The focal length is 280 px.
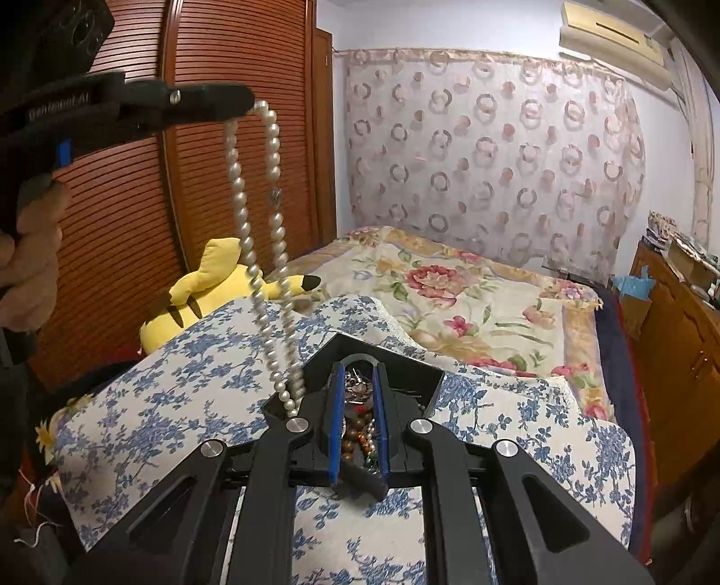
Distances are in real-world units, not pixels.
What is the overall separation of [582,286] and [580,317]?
0.32 meters

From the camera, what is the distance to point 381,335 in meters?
0.73

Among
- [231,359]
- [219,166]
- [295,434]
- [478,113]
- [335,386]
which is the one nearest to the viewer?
[295,434]

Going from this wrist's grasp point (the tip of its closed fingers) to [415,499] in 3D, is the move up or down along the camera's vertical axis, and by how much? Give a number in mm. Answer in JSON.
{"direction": "down", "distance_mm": 139}

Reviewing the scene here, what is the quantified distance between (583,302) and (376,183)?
1748 mm

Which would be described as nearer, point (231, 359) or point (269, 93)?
point (231, 359)

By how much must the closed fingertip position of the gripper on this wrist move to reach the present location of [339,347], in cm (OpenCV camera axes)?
(-2.2, 1.4, 18.5)

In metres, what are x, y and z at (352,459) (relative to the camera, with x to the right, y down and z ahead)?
(-0.006, 0.146, 0.230)

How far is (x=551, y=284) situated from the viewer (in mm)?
1059

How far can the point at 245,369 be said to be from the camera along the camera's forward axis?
0.34 m

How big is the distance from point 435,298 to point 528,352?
39.9cm

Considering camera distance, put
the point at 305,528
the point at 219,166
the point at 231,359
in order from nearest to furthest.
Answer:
the point at 305,528
the point at 231,359
the point at 219,166

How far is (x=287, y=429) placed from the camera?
76 millimetres

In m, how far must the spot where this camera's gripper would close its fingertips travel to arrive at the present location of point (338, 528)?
0.16

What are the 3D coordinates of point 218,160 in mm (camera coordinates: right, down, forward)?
(-496, -504, 798)

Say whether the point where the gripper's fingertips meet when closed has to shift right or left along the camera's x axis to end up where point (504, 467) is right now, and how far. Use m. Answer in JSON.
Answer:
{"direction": "right", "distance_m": 0.038}

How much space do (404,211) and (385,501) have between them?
7.031ft

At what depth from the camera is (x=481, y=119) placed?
1.46 meters

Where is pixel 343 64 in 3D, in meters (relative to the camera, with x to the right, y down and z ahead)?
(-0.120, -1.982, 1.664)

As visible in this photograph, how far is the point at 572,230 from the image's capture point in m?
1.46

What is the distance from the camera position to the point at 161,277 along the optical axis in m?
0.78

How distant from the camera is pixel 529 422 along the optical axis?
0.25 m

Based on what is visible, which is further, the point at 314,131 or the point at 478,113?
the point at 478,113

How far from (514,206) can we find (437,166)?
629 mm

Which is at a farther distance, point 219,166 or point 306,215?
point 306,215

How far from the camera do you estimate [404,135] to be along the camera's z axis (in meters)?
1.79

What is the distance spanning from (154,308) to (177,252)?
1.110 feet
